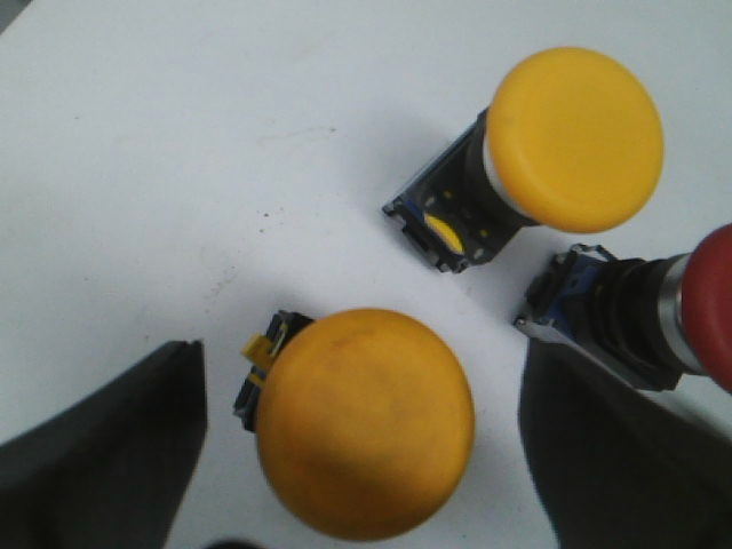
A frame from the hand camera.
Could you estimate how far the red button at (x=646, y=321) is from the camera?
Its depth is about 13.3 cm.
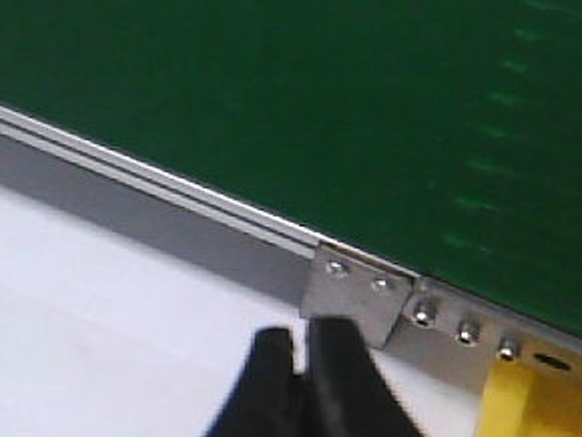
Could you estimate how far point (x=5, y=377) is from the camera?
Its depth is about 36.0 cm.
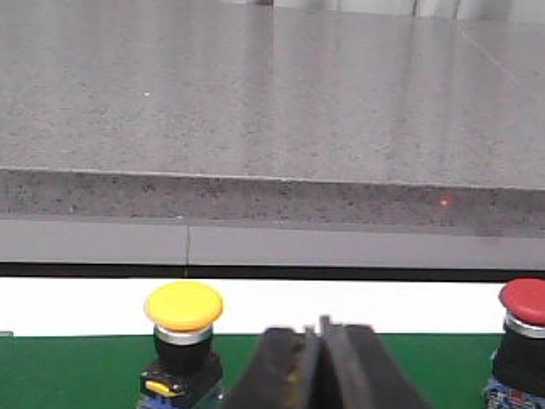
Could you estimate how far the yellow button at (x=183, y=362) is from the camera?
Its depth is about 40.3 cm.
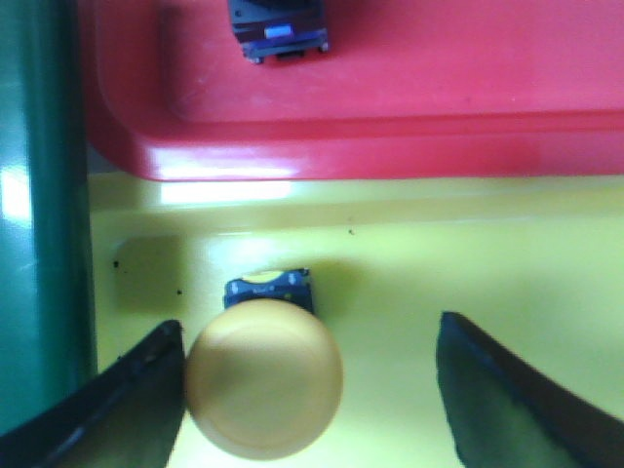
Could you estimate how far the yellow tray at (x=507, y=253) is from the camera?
Its depth is about 18.4 cm.
